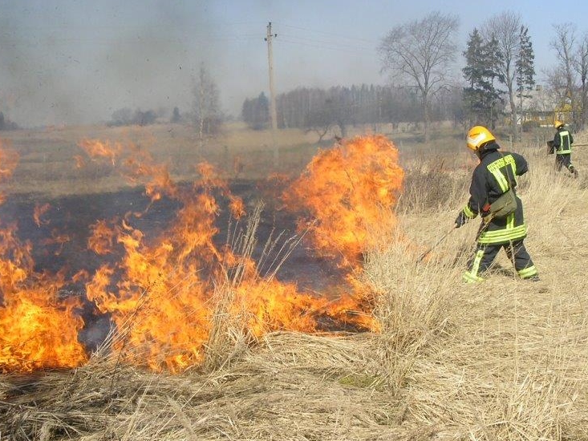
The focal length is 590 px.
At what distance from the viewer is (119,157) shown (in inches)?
682

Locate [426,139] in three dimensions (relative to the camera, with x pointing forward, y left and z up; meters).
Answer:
(17.13, -3.88, 2.38)

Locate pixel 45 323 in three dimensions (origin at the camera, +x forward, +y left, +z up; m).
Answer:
(4.23, 1.76, -0.73)

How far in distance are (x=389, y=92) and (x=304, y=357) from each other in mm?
16238

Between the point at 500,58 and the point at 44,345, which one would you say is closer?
the point at 44,345

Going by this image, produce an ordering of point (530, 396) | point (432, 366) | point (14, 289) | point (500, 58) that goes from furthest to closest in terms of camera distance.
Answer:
point (500, 58) → point (14, 289) → point (432, 366) → point (530, 396)

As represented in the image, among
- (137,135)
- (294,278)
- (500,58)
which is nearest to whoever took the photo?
(294,278)

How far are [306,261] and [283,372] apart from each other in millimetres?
3987

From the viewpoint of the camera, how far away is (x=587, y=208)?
10080mm

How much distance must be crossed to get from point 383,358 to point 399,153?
28.5ft

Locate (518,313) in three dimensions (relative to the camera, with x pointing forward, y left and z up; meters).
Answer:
(4.53, -1.75, -0.72)

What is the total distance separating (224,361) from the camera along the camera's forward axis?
147 inches

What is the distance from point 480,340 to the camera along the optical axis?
12.9 ft

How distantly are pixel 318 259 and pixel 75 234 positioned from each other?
5261mm

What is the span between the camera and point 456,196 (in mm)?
10373

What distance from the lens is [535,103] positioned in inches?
1148

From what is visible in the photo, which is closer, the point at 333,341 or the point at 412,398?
the point at 412,398

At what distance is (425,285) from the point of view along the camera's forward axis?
162 inches

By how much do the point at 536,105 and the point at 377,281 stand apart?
89.8 feet

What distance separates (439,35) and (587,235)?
11707mm

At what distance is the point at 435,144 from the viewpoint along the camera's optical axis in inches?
544

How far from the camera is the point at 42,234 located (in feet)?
35.3

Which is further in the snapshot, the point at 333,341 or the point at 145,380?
the point at 333,341
